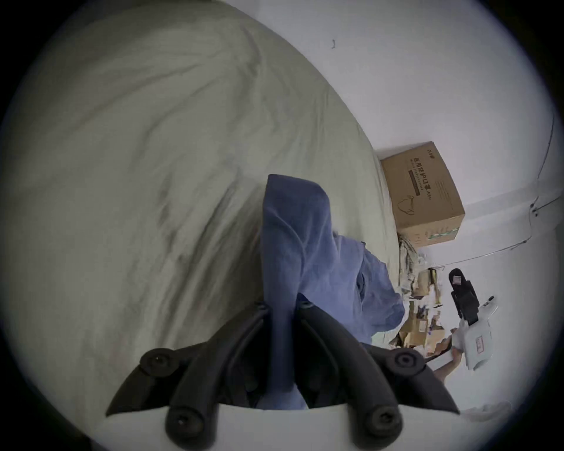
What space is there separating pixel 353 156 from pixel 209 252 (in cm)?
50.5

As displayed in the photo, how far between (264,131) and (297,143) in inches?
2.58

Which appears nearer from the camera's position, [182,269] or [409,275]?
[182,269]

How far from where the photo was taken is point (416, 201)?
842mm

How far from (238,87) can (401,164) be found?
1.269 metres

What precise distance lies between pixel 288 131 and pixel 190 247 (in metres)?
0.214

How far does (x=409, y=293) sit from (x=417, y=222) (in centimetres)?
43.1

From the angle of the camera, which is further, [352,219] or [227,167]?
[352,219]

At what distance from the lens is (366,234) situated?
0.379m

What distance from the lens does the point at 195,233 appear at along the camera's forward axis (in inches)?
4.43

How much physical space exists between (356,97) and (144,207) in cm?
107.5

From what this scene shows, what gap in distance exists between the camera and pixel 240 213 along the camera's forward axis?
14.4 centimetres

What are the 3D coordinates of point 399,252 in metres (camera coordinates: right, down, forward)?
(0.689, 0.153, 0.823)

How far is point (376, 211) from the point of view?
514 mm

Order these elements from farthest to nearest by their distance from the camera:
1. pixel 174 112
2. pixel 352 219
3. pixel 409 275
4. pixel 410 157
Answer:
pixel 410 157 → pixel 409 275 → pixel 352 219 → pixel 174 112

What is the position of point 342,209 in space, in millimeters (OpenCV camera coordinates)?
(112, -31, 299)

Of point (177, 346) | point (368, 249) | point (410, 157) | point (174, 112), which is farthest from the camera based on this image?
point (410, 157)

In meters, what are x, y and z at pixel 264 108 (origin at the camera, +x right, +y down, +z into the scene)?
(-0.025, -0.169, 0.201)

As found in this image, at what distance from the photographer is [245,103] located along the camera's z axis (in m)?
0.175

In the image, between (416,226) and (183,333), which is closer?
(183,333)

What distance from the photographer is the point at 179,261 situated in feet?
0.327

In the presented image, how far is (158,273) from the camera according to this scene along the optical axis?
8.8cm

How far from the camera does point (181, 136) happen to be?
0.370 feet
